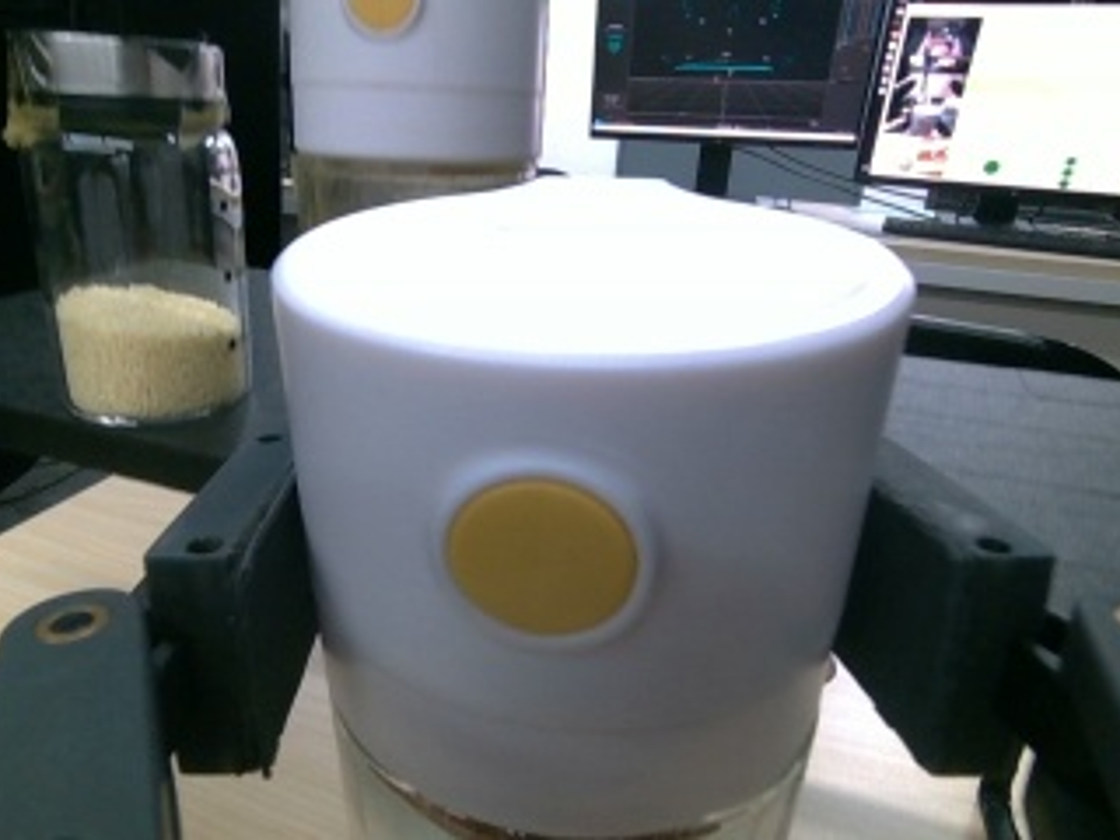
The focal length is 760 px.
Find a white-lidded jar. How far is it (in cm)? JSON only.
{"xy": [593, 351], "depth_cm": 5.3}
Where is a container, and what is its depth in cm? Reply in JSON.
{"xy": [117, 106], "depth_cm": 19.3}
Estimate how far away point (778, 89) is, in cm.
163.0
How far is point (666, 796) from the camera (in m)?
0.070
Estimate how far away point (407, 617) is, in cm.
6.7
